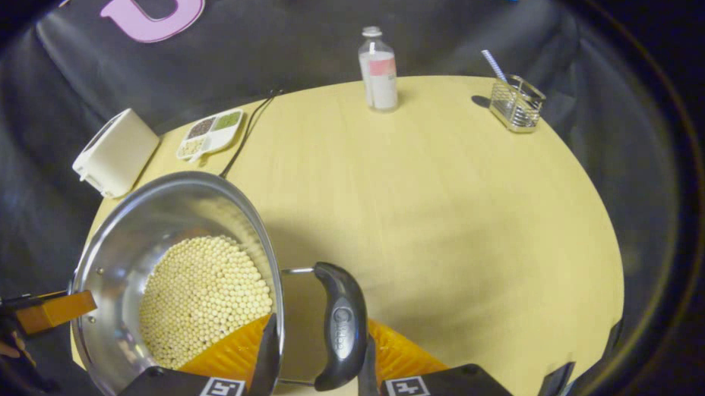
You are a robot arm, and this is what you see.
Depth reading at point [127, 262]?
7.3 inches
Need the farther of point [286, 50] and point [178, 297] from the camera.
point [286, 50]
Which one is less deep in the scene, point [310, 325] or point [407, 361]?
point [407, 361]
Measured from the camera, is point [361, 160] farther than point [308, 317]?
yes
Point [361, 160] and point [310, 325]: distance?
11.1 inches
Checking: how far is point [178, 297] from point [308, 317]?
5.6 inches
